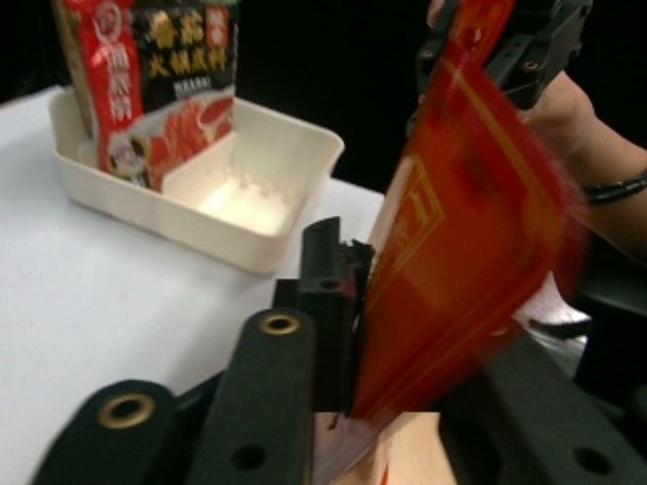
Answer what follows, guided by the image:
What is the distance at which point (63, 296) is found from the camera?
0.318 metres

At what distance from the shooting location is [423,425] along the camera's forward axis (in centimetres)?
32.5

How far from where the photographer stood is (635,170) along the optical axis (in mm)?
314

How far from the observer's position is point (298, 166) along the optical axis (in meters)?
0.451

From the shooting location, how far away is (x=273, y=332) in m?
0.071

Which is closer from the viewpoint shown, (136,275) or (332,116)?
(136,275)

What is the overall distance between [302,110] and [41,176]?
49.1cm

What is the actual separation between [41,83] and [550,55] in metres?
1.443

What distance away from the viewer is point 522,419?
53 millimetres

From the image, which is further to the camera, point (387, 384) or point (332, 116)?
point (332, 116)

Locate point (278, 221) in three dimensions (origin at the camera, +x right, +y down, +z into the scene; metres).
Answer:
(-0.046, -0.021, 0.447)

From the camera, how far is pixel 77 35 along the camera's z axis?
11.91 inches

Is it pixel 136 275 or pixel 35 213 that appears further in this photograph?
pixel 35 213

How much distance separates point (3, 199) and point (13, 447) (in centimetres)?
23.9

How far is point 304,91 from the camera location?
79.5cm

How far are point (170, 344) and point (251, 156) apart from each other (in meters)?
0.225

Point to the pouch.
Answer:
(466, 233)

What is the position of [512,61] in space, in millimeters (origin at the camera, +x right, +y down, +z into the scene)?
(84, -80, 194)
